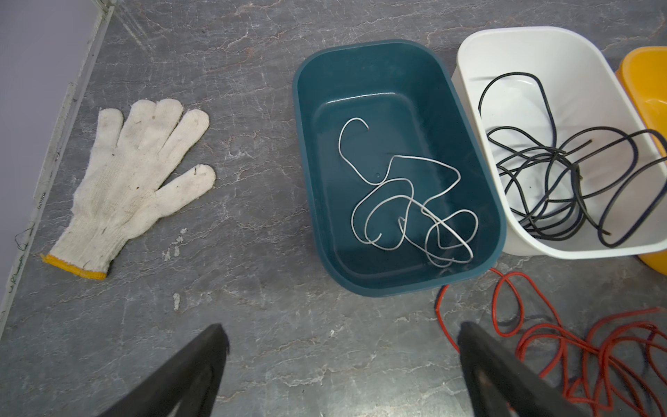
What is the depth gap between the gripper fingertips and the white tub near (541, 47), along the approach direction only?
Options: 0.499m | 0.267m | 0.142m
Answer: 0.267m
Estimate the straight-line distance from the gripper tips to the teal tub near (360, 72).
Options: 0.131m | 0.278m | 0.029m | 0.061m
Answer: 0.278m
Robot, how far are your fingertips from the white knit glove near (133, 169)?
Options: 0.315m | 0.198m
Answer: 0.315m
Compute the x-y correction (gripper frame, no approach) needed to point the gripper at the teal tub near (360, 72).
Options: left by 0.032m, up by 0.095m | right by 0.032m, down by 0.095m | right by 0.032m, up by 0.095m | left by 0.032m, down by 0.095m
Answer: right by 0.032m, up by 0.095m
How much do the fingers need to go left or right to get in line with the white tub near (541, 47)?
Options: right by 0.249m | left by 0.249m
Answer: right by 0.249m
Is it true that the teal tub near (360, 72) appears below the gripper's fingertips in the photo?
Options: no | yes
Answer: no
